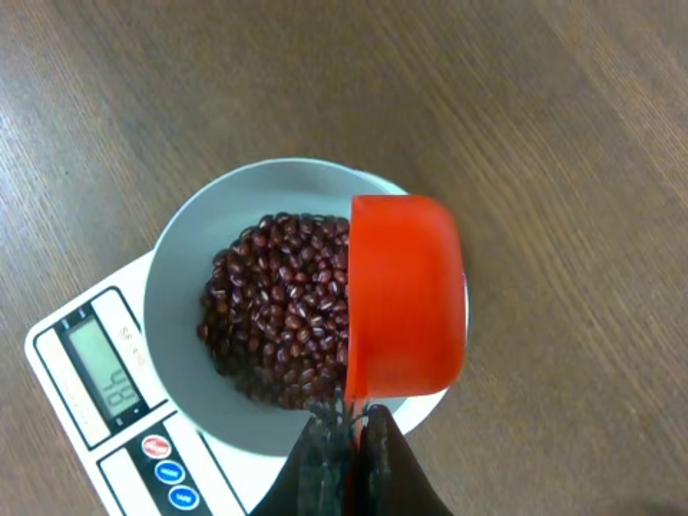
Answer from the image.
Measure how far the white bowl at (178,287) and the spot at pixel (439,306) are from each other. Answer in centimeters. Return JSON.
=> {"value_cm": 13.8}
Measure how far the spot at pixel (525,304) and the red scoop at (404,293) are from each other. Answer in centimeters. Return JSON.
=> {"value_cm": 19.5}
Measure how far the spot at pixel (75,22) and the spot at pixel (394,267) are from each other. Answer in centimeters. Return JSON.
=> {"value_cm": 31.3}
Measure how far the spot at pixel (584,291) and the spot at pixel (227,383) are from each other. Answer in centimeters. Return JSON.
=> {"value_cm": 21.0}
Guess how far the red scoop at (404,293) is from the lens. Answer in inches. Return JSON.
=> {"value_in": 4.0}
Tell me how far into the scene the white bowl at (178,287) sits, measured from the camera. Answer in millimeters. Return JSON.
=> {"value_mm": 205}
